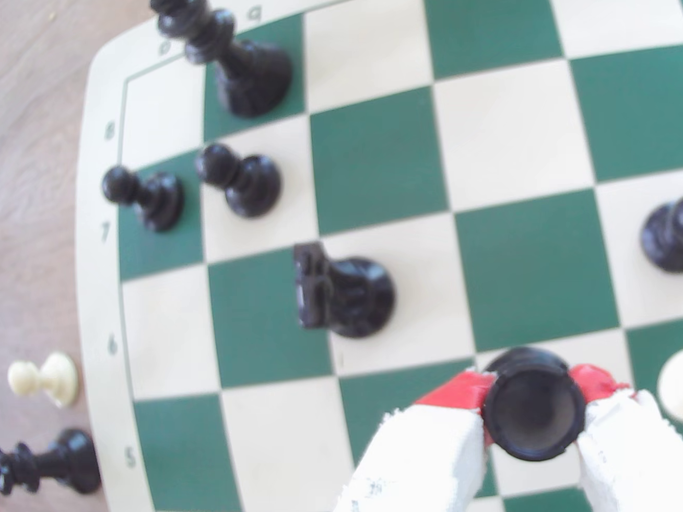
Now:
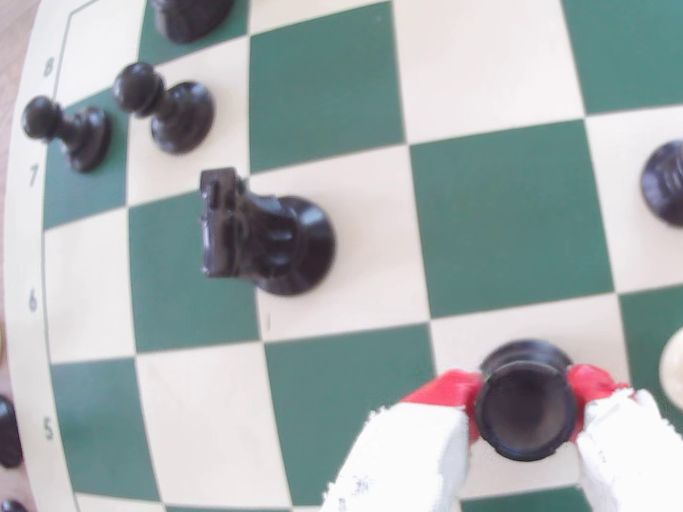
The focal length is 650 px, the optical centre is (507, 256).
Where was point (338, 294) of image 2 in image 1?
[400, 335]
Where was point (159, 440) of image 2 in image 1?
[243, 460]
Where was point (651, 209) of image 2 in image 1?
[649, 259]
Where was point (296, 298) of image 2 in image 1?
[363, 339]
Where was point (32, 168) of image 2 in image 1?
[102, 226]
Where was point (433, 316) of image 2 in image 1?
[477, 351]
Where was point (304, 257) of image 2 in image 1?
[373, 306]
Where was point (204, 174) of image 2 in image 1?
[296, 247]
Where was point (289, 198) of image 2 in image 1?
[356, 258]
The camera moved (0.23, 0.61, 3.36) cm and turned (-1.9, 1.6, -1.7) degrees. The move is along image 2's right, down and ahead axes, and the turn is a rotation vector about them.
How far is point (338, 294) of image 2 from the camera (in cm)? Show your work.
Match in image 1: (400, 335)
Lens distortion: small
Without the rotation = (400, 335) rotated by (1.9, -1.6, 1.7) degrees = (380, 310)
Disparity in x = 380 - 338 = 42 px
Pixels from centre = 380 - 507 = -127 px
Depth = (focal length * move right - pixels from centre * move ahead) / disparity = (650 * 0.23 - (-127) * 3.36) / 42 = (149.5 - (-426.72)) / 42 = 576.22 / 42 = 13.7 cm
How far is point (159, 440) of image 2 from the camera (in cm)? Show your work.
Match in image 1: (243, 460)
Lens distortion: too large to triangulate
Estimated depth ~ 12.8 cm
